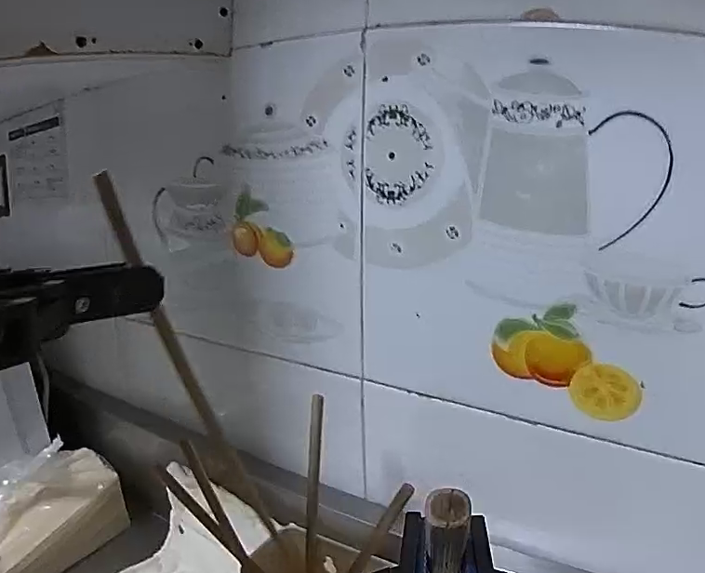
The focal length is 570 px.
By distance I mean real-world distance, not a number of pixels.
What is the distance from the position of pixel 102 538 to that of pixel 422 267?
1.540ft

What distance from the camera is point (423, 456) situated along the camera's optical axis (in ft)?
1.33

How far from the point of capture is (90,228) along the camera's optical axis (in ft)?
1.93

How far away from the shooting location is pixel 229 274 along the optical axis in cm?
47.4

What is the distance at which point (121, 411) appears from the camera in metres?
0.61

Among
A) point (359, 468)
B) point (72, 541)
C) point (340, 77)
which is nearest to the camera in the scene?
point (340, 77)

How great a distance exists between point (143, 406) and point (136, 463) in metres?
0.07

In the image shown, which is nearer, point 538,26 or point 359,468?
point 538,26

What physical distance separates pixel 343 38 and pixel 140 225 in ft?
0.91

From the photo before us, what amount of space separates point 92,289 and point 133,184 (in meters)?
0.36

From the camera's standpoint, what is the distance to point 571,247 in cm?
31.1

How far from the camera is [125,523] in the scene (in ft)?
1.90

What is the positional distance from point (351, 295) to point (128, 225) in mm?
269

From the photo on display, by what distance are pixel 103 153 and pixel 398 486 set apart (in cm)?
43.3

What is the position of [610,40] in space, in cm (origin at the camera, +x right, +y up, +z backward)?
(13.3, 14.1, -27.1)

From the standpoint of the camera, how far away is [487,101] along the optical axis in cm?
32.0

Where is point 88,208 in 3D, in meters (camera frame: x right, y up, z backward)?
(-0.290, 0.094, -0.580)

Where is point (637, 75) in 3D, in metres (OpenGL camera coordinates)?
(0.147, 0.120, -0.268)

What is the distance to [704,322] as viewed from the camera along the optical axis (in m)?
0.27

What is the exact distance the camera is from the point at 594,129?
0.29 m

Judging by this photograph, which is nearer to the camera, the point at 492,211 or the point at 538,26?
the point at 538,26

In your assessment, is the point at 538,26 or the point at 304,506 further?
the point at 304,506

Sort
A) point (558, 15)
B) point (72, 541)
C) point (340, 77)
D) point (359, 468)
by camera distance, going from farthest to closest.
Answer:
point (72, 541)
point (359, 468)
point (340, 77)
point (558, 15)
